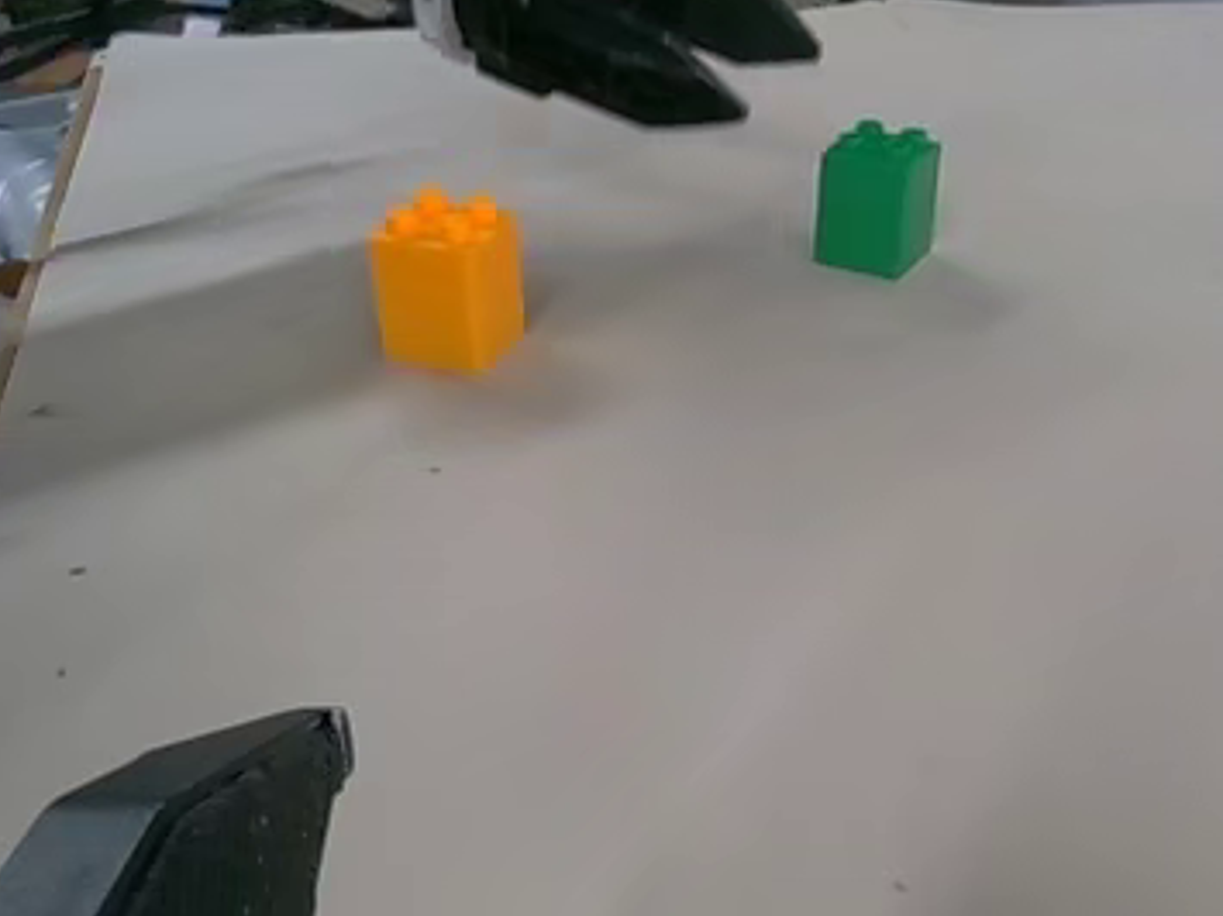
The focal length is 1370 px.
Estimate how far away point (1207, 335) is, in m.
0.42
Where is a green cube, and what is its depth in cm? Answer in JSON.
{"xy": [876, 177], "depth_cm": 42.3}
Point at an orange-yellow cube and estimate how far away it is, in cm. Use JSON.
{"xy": [446, 256], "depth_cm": 35.8}
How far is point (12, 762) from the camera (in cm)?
25.5
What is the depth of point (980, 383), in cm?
38.5
